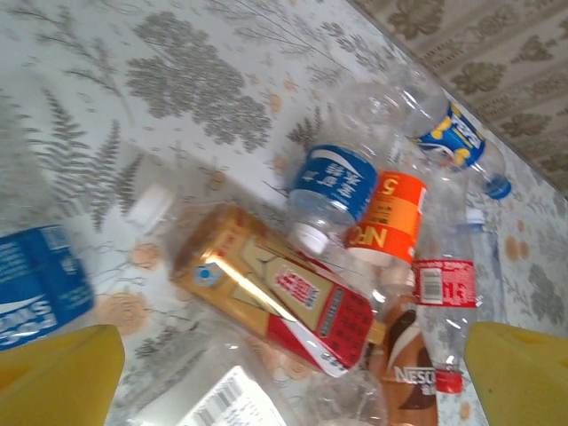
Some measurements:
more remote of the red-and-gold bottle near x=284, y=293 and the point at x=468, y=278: The point at x=468, y=278.
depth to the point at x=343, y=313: 24 cm.
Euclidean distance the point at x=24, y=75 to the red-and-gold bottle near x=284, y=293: 21 cm.
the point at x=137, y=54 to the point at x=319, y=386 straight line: 30 cm.
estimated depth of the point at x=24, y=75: 21 cm.
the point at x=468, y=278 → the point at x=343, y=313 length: 17 cm.
